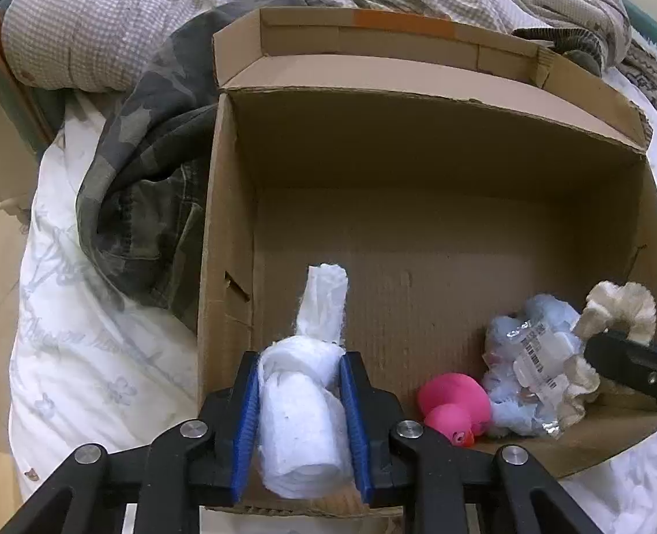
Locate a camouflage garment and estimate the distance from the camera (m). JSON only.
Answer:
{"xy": [150, 153], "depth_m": 0.225}

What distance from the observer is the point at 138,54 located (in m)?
0.284

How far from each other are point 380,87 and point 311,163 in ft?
0.244

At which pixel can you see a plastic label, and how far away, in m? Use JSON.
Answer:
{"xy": [530, 366], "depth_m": 0.185}

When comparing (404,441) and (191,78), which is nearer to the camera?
(404,441)

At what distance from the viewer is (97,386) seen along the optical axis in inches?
7.76

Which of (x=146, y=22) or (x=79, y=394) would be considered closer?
(x=79, y=394)

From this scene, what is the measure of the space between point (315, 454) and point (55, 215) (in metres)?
0.335

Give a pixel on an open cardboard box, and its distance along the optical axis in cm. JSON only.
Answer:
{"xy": [421, 176], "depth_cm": 23.3}

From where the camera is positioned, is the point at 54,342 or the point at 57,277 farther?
the point at 57,277

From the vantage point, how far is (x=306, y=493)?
0.084 meters

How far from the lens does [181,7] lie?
30.1 cm

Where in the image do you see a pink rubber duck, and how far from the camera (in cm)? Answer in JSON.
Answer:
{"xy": [455, 410], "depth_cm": 18.0}

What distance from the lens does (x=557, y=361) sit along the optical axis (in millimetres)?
173

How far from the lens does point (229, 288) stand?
16.6 cm

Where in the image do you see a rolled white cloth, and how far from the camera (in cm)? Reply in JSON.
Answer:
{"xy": [300, 418], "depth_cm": 8.9}

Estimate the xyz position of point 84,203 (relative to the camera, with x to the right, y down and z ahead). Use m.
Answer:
(-0.162, -0.043, 0.195)

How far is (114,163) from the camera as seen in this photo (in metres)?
0.201

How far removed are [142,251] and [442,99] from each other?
20.4 cm

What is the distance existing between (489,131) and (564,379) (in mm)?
150

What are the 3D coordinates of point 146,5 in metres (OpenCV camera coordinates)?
(-0.194, -0.291, 0.275)

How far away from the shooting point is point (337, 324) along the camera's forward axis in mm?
128
